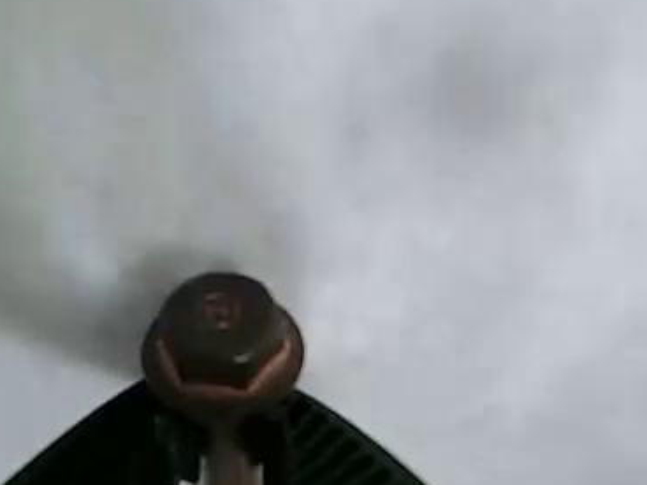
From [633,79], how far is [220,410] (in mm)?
67

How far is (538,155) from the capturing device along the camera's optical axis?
9.6 cm

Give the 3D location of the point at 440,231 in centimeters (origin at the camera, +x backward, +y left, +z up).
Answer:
(-10.3, -1.5, 0.1)

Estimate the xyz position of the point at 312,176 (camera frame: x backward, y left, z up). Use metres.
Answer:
(-0.099, 0.001, 0.008)

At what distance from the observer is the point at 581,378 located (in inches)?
4.67

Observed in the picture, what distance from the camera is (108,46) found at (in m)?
0.089

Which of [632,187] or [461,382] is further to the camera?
[461,382]

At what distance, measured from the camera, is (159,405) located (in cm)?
11.6

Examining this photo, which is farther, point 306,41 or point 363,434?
point 363,434

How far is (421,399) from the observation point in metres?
0.122

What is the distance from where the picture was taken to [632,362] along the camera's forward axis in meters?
0.116

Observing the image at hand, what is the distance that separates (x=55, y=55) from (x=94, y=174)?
0.016 metres

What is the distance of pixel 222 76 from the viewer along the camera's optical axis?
0.091m

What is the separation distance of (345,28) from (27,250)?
0.054 meters

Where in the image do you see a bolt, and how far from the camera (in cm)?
(222,359), 10.5 cm

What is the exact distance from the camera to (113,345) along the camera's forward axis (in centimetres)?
11.8
